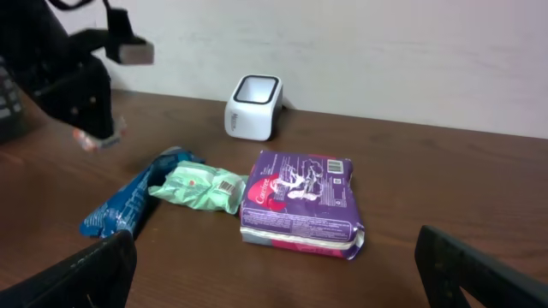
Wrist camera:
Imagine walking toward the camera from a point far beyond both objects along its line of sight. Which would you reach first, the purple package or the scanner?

the scanner

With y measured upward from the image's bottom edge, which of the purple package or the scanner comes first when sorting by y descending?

the scanner

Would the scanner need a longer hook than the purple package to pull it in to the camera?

yes

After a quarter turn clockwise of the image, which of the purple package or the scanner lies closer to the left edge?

the purple package

